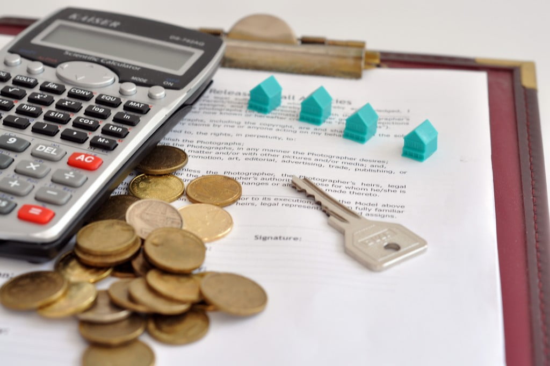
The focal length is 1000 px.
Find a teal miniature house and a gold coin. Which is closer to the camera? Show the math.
Teal miniature house: at (420, 142), depth ≈ 35.3 cm
Gold coin: at (233, 294), depth ≈ 29.4 cm
Depths: 29.4 < 35.3
Closer to the camera: gold coin
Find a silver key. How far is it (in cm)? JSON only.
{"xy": [366, 232], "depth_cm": 31.9}
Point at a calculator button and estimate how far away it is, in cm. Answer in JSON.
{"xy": [85, 74], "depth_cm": 36.0}
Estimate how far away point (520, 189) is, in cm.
34.3
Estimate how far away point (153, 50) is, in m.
0.379
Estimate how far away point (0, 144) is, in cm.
32.7
